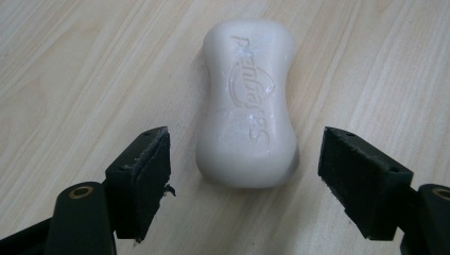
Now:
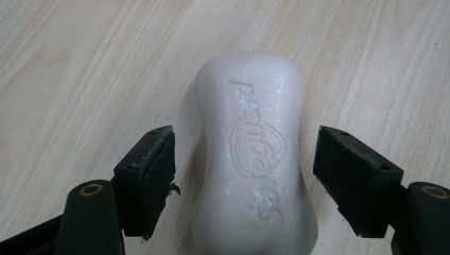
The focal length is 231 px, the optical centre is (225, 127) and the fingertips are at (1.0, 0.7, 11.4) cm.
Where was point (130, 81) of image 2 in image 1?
[149, 47]
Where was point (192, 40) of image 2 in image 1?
[202, 16]
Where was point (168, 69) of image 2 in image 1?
[181, 38]
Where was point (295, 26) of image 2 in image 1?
[289, 5]
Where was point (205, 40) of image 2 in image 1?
[213, 16]
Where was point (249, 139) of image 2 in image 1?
[244, 79]
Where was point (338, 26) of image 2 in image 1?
[326, 6]
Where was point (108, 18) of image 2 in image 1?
out of view
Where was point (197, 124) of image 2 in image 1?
[204, 82]
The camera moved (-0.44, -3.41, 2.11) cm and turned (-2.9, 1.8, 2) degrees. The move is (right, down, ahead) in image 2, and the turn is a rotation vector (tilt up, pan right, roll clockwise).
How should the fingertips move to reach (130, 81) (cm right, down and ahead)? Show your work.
In image 1: (149, 47)
Lens distortion: small
Corrected for the turn = (149, 47) rotated by (2.9, -1.8, -2) degrees = (136, 36)
Parallax in y = 36 − 81 = -45 px
Pixels from centre = 36 − 127 = -91 px
Depth = (focal length × move down − pixels from centre × move ahead) / parallax = (231 × (-3.41) − (-91) × 2.11) / (-45) = (-787.71 − (-192.01)) / (-45) = -595.7 / (-45) = 13.2 cm
Right of the camera = (x − centre x) × depth / focal length = (130 − 225) × 13.2 / 231 = -5.4 cm
Down from the camera = (y − centre y) × depth / focal length = (81 − 127) × 13.2 / 231 = -2.6 cm
From the fingertips = (right, down, depth) − fingertips = (-5.4, -2.6, 13.2) − (1.0, 0.7, 11.4) = (-6.4, -3.3, 1.8) cm
Between the fingers? no
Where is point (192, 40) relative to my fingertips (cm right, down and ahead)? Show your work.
In image 1: (202, 16)
Lens distortion: small
Corrected for the turn = (202, 16) rotated by (2.9, -1.8, -2) degrees = (190, 2)
Parallax in y = 2 − 40 = -38 px
Pixels from centre = 2 − 127 = -125 px
Depth = (focal length × move down − pixels from centre × move ahead) / parallax = (231 × (-3.41) − (-125) × 2.11) / (-38) = (-787.71 − (-263.75)) / (-38) = -523.96 / (-38) = 13.8 cm
Right of the camera = (x − centre x) × depth / focal length = (192 − 225) × 13.8 / 231 = -2.0 cm
Down from the camera = (y − centre y) × depth / focal length = (40 − 127) × 13.8 / 231 = -5.2 cm
From the fingertips = (right, down, depth) − fingertips = (-2.0, -5.2, 13.8) − (1.0, 0.7, 11.4) = (-3.0, -5.9, 2.4) cm
Between the fingers? no
